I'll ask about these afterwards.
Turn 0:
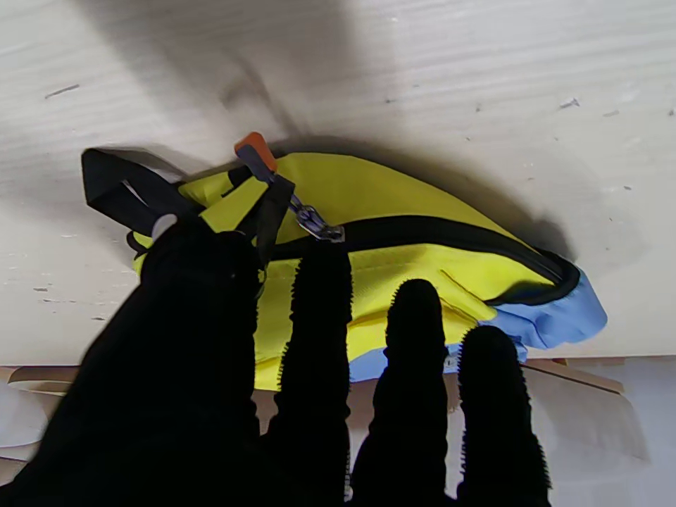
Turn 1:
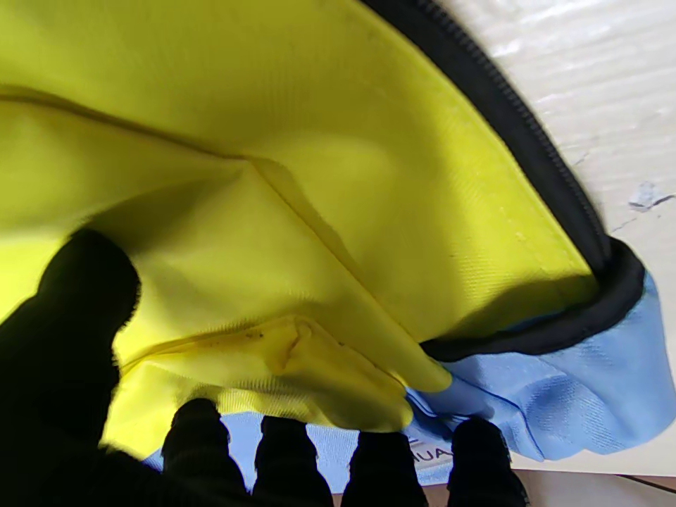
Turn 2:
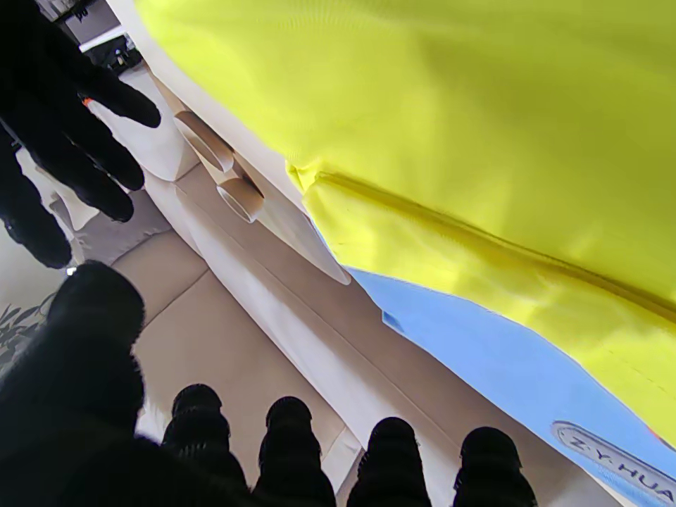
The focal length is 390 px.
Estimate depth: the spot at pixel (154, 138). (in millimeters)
898

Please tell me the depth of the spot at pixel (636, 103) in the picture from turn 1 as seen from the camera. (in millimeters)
95

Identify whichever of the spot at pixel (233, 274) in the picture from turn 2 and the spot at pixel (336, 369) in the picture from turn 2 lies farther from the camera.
spot at pixel (233, 274) in the picture from turn 2

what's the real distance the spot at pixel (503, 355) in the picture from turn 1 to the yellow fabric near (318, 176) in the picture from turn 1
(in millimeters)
82

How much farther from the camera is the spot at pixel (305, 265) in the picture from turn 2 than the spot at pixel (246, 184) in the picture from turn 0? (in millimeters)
442

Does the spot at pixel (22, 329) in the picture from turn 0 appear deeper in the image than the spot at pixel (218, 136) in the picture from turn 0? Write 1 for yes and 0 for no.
1

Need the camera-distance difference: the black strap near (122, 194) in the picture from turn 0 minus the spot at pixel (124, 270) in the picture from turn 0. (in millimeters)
-140

